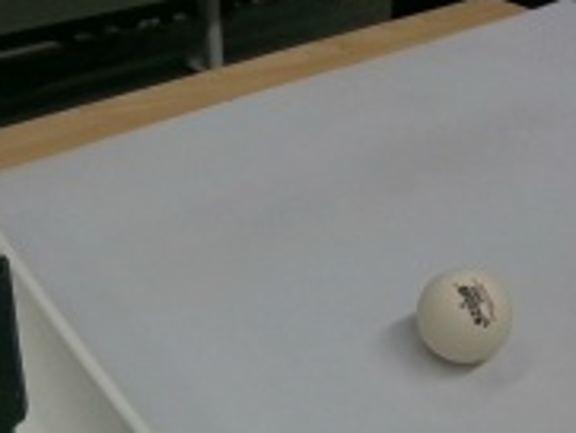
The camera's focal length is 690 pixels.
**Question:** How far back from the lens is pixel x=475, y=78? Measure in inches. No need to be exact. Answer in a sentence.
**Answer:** From where the picture was taken, pixel x=475, y=78 is about 21 inches away.

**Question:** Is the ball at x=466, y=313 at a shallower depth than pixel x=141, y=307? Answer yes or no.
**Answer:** yes

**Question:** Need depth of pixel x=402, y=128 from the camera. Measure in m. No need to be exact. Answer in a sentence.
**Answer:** From the viewpoint of this photo, pixel x=402, y=128 is 0.47 meters away.

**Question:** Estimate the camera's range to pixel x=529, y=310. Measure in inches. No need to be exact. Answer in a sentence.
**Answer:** Relative to the camera, pixel x=529, y=310 sits at a depth of 13 inches.

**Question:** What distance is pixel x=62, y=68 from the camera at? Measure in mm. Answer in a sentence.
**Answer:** Looking through the camera, pixel x=62, y=68 is about 2102 millimeters away.

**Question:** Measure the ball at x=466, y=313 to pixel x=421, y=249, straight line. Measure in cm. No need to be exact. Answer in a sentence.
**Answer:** The straight-line distance between the ball at x=466, y=313 and pixel x=421, y=249 is 9 centimeters.

